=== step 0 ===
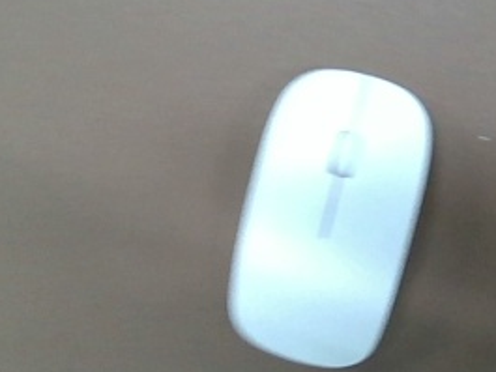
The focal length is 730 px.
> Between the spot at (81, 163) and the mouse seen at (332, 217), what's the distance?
approximately 106mm
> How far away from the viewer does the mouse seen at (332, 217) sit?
approximately 257mm
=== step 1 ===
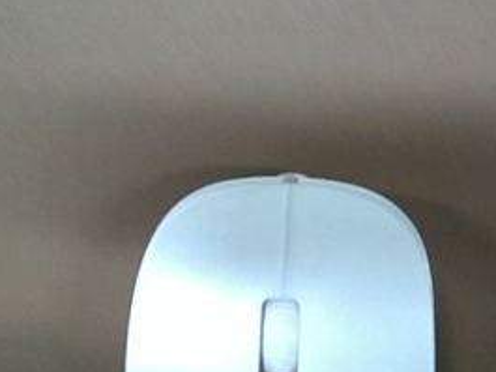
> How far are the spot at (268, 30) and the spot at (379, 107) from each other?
approximately 27mm
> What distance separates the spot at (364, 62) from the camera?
approximately 144mm
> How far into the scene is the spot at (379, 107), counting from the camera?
approximately 146mm
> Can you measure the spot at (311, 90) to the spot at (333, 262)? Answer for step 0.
approximately 62mm
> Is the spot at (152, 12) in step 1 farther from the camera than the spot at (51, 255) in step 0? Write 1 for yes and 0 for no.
0
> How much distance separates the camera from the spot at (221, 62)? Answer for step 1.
approximately 148mm
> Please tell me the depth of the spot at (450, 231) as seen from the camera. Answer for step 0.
approximately 268mm
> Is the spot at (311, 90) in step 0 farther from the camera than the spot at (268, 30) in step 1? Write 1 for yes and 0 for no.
1
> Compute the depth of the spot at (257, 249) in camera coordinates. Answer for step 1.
approximately 138mm
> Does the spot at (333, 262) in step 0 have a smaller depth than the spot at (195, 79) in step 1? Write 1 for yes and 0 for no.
0
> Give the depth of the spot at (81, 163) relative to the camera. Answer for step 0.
approximately 297mm
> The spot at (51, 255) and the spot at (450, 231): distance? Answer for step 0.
approximately 162mm
